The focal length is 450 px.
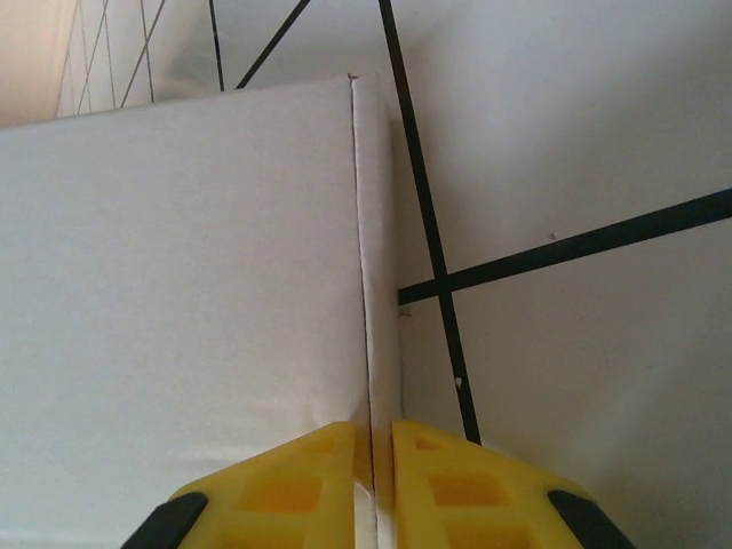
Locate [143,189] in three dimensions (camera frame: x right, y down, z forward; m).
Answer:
(-0.058, -0.024, 0.117)

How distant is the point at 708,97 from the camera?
6.4cm

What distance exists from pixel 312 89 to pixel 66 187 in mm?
77

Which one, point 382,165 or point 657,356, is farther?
point 382,165

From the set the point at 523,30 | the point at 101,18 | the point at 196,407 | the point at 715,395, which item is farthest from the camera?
the point at 101,18

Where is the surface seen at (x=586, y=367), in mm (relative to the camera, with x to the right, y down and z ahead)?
(39, 16, 80)

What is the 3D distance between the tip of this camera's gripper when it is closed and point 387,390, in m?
0.01

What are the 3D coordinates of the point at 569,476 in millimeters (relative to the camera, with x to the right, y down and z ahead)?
(37, 36, 83)

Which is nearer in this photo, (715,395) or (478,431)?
(715,395)

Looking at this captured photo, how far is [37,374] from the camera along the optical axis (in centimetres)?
12.5

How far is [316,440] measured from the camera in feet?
0.27

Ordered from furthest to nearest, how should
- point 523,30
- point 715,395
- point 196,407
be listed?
point 196,407 > point 523,30 > point 715,395

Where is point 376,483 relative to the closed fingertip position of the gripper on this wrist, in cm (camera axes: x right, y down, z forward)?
(0.0, 0.8, 0.1)

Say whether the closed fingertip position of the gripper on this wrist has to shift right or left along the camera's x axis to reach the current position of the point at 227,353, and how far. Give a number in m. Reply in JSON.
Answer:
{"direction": "left", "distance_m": 0.035}

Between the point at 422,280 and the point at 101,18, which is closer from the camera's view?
the point at 422,280

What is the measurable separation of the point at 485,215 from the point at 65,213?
11.3 centimetres

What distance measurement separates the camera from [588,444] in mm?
79

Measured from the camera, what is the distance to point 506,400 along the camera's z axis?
0.09 meters

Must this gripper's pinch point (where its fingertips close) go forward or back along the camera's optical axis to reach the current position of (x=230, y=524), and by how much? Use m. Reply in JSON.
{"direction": "back", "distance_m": 0.035}

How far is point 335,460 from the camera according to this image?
0.07 metres

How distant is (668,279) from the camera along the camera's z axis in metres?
0.07

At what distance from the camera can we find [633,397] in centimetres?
7.4

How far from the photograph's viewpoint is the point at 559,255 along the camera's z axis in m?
0.08

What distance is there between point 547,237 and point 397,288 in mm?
39

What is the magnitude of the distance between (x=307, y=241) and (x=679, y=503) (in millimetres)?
82
